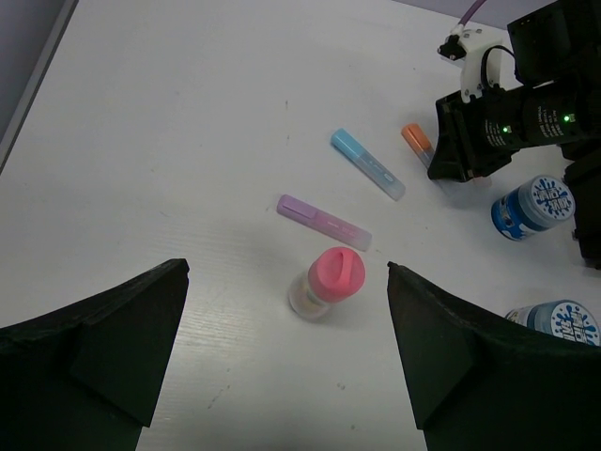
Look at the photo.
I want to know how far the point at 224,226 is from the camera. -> 17 in
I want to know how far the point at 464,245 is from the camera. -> 19 in
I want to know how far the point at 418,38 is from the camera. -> 24 in
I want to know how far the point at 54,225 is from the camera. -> 15 in
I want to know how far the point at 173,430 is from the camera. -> 13 in
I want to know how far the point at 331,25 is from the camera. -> 22 in
